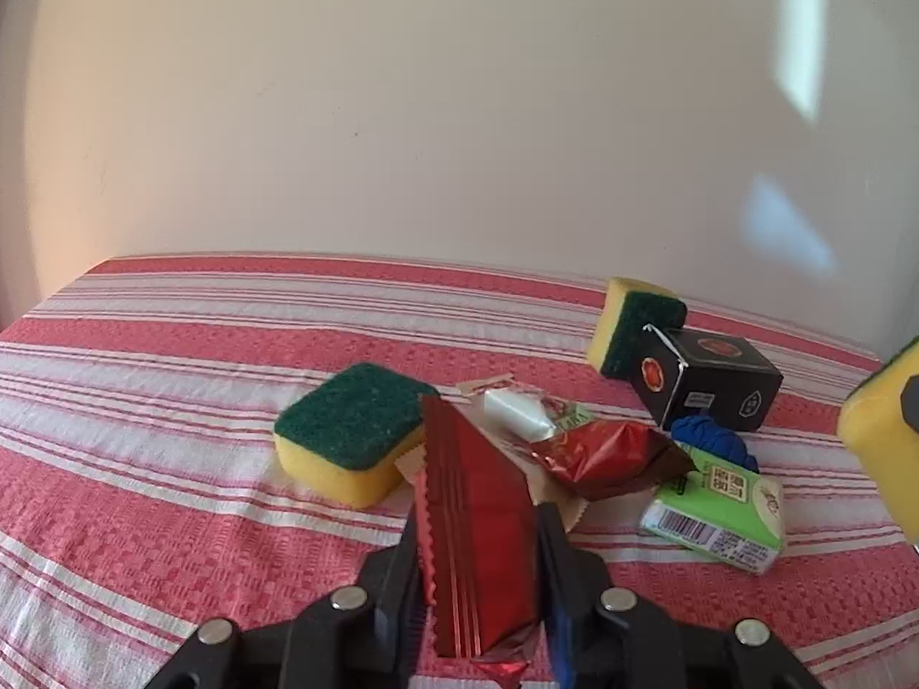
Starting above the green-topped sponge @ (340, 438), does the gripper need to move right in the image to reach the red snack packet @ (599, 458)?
yes

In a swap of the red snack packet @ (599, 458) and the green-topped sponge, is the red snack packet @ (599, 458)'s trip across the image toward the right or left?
left

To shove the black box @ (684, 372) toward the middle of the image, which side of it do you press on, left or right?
right

